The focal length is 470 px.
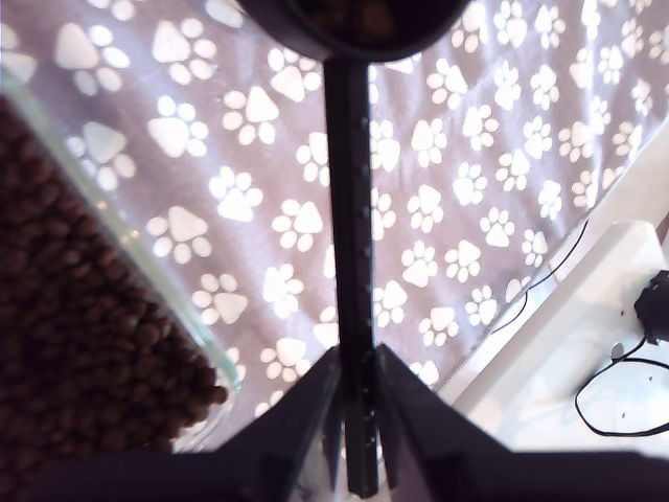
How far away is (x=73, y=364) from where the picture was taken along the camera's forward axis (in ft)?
0.680

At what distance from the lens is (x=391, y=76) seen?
1.006ft

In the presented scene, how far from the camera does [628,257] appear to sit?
1.441 feet

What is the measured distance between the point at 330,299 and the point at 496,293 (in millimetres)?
147

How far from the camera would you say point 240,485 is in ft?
0.177

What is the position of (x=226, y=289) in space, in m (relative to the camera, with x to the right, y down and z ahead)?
(-0.066, 0.019, 0.271)

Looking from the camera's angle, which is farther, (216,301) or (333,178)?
(216,301)

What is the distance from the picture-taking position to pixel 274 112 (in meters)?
0.273

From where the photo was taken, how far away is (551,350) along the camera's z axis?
0.404 metres

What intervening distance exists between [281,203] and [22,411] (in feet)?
0.530

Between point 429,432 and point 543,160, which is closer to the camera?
point 429,432

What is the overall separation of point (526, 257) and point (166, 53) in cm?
29.8

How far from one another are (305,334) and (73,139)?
0.164 meters

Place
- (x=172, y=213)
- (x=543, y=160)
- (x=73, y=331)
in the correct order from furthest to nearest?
(x=543, y=160)
(x=172, y=213)
(x=73, y=331)

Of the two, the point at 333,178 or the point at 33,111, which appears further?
the point at 33,111

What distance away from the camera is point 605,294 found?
42.9cm

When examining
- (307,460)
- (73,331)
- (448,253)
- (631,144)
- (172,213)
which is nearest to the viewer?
(307,460)

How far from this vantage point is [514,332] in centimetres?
39.3

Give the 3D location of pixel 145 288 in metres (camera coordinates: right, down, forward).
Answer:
(-0.089, 0.014, 0.216)

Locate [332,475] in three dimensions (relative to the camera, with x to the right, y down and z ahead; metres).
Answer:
(-0.002, 0.051, 0.111)

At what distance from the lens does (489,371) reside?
15.16 inches

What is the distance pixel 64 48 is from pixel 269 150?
0.108 m

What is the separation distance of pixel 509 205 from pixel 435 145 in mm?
85
